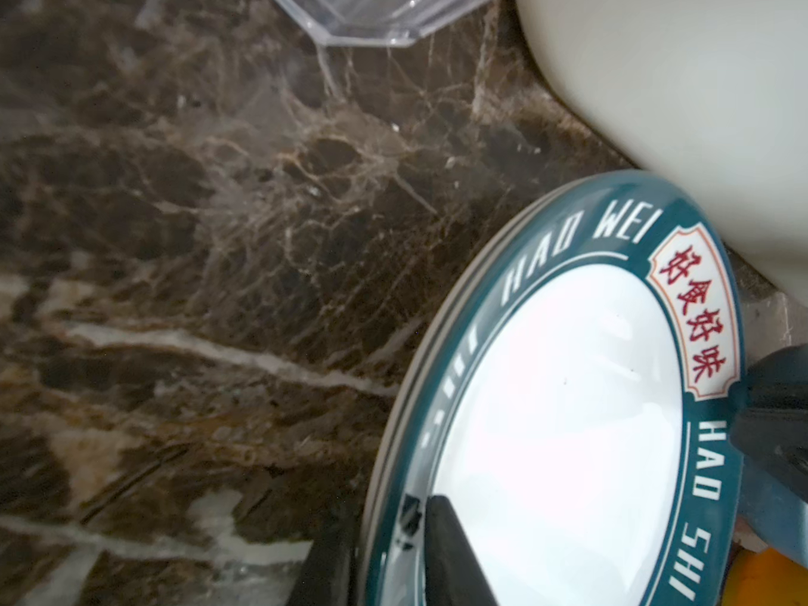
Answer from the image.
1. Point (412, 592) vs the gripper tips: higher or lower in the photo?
lower
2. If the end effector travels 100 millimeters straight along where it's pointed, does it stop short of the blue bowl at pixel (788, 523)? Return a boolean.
false
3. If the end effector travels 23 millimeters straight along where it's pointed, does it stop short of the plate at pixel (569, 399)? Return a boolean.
true
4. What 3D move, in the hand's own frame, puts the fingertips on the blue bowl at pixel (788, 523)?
right by 199 millimeters; down by 95 millimeters; forward by 65 millimeters
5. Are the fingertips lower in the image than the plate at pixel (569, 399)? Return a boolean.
true
